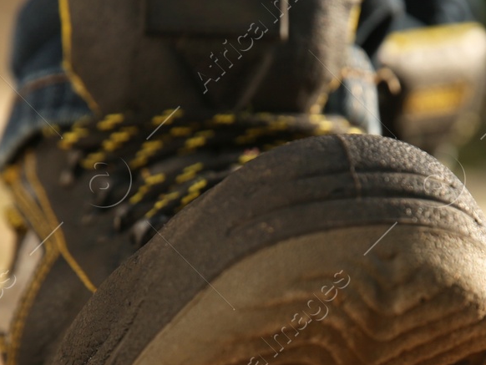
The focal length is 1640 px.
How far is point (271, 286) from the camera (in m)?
0.36
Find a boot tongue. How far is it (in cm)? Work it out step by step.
Position in the image: (205, 23)
Opposite edges: (63, 17), (352, 26)
Apparent size = √((352 - 63)² + (26 - 17)²) = 289 px
Real size ≈ 8.0 cm
Depth = focal length × real size / apparent size = 1640 × 8.0 / 289 = 45.4 cm
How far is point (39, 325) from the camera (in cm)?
44.5
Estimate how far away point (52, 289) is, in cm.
44.6
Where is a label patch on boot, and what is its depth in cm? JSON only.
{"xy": [215, 1], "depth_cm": 44.9}
